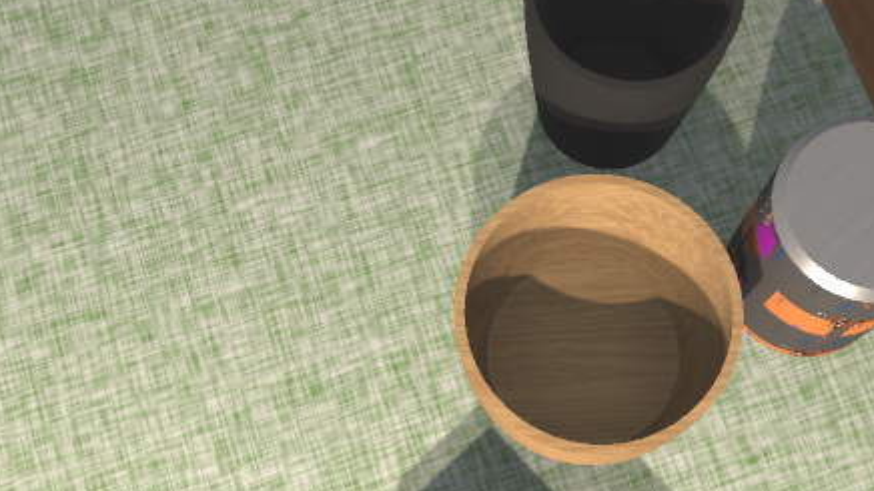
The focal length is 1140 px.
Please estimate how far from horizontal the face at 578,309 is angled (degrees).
0
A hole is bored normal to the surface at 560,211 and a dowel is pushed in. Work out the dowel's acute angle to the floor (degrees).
2
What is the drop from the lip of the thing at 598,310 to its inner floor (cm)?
8.4
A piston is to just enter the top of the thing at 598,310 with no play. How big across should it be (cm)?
10.3
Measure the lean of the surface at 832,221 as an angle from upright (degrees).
90
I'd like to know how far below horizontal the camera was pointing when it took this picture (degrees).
73
